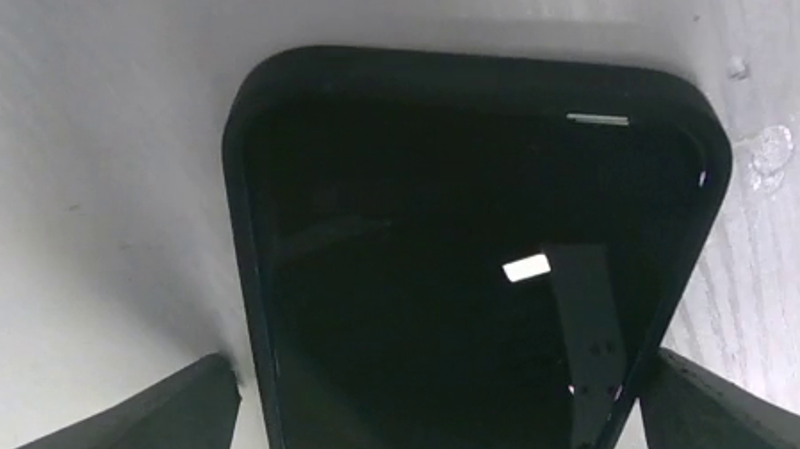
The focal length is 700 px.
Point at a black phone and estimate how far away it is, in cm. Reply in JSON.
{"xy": [469, 234], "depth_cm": 11.3}
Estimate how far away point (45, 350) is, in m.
0.145
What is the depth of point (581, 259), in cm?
11.7
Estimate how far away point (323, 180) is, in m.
0.106
